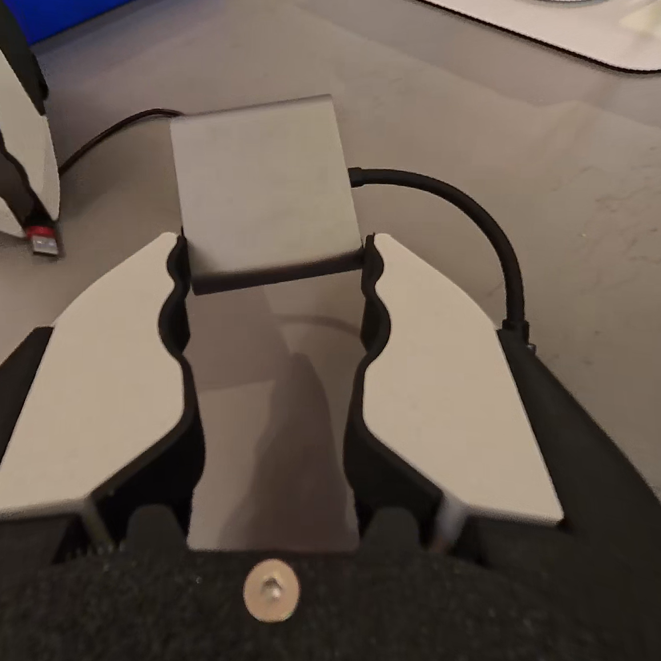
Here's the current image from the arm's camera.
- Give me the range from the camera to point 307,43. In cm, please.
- Around 32.3 cm.
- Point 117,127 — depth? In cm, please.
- 27.5 cm, roughly.
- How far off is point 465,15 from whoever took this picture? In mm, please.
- Close to 333 mm.
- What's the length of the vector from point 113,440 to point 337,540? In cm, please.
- I'd say 11.7 cm.
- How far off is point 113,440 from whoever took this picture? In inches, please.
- Depth: 2.7 in.
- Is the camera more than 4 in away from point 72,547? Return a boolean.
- False
